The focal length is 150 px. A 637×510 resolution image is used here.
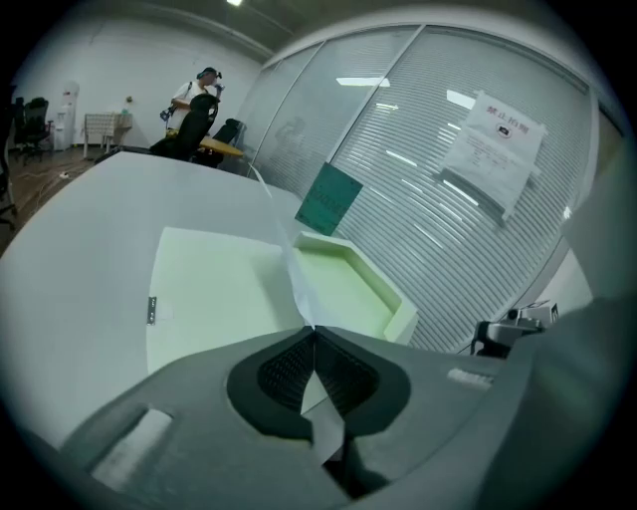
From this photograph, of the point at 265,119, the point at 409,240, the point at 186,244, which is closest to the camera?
the point at 186,244

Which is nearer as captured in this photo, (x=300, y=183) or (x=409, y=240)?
(x=409, y=240)

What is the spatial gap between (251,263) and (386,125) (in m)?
0.865

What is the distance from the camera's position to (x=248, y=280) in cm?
25.1

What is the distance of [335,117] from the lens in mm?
754

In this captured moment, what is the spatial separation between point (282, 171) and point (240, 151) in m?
1.259

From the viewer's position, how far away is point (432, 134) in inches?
17.64

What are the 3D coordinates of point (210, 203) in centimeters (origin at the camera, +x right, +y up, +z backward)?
(-31.6, 14.9, -37.4)

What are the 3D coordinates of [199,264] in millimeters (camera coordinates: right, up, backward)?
(-201, -17, -216)

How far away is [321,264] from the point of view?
1.364 feet

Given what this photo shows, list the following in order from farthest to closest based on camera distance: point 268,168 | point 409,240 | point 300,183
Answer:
1. point 268,168
2. point 300,183
3. point 409,240

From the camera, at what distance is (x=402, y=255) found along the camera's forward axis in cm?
58.9

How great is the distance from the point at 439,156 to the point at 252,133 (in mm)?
2594

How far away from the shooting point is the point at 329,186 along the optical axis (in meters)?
0.540

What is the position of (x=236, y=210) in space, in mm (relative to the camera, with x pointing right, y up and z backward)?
(-253, 136, -421)

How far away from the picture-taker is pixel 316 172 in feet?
2.851

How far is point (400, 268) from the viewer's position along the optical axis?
0.596m

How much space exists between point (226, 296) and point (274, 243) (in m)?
0.206

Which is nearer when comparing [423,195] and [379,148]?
[423,195]

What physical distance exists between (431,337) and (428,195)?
59.1 centimetres

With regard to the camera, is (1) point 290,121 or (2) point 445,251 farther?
(1) point 290,121

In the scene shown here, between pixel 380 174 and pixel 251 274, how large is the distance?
687 mm

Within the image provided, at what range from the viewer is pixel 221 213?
366 mm
